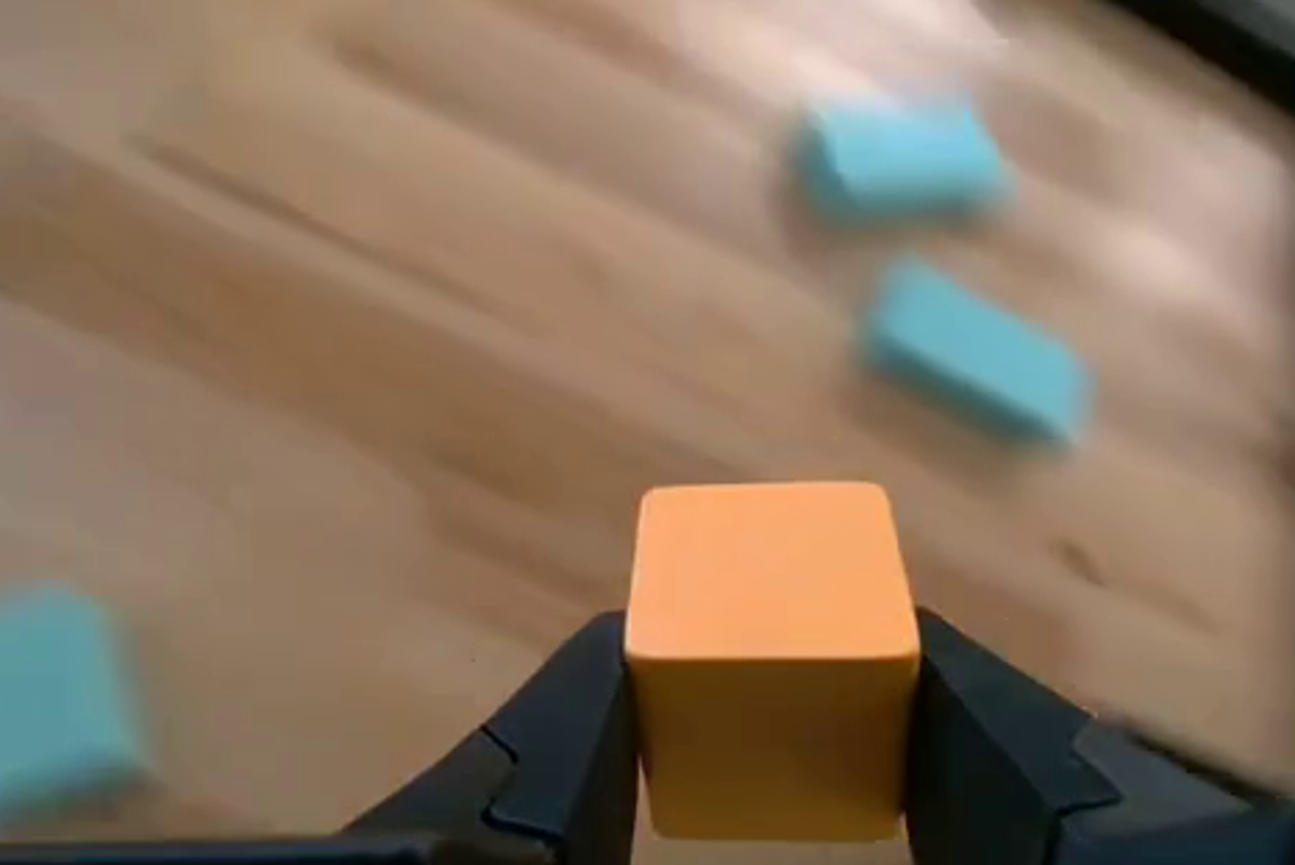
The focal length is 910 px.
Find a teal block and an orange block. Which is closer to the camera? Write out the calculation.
Teal block: at (6, 730), depth ≈ 14.2 cm
Orange block: at (773, 629), depth ≈ 9.6 cm
Compare the depths: 9.6 < 14.2
Answer: orange block
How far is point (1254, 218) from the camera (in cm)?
34.0
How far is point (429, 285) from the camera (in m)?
0.223
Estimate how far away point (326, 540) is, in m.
0.196
